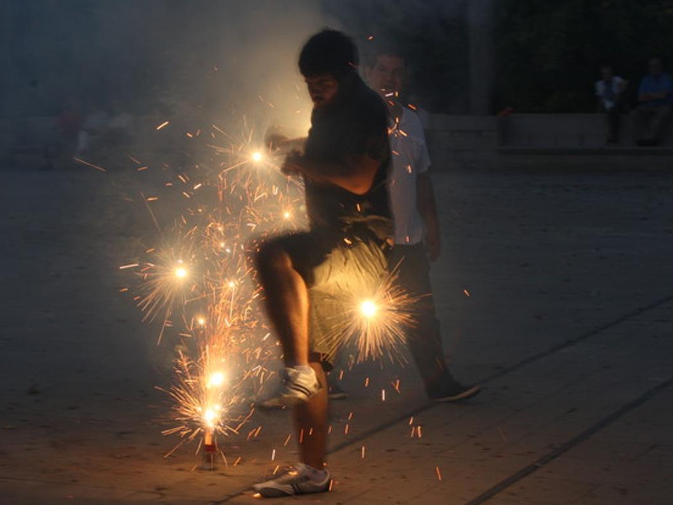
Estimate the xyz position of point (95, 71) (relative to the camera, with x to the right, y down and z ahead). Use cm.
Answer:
(-82, -62, 461)

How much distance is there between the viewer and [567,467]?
5.46 m

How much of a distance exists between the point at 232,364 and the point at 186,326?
1422 mm

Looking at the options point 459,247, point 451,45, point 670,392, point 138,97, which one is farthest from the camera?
point 459,247

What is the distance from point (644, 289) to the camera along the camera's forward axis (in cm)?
1024

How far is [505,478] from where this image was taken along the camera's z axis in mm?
5300

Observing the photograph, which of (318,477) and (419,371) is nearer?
(318,477)

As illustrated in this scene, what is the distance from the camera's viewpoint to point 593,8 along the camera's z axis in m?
19.0

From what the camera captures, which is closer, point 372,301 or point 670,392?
point 372,301

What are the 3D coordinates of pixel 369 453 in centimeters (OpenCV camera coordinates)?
(14, 85, 569)

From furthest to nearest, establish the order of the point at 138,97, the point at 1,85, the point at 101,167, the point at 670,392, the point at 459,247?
the point at 101,167, the point at 459,247, the point at 670,392, the point at 138,97, the point at 1,85

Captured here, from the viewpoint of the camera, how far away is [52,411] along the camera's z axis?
6.46 metres

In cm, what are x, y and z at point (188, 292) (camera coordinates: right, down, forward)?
(-118, 32, 1080)

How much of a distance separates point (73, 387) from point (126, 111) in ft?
4.76

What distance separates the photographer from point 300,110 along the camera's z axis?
748 centimetres

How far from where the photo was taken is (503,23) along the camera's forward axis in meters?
16.1

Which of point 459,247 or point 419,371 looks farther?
point 459,247

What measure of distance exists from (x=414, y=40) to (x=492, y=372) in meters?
2.12

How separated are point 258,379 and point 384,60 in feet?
6.51

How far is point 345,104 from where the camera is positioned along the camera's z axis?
196 inches

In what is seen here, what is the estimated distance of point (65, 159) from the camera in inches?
1055

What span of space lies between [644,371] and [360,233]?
9.49 ft

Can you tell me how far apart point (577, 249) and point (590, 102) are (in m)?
14.9
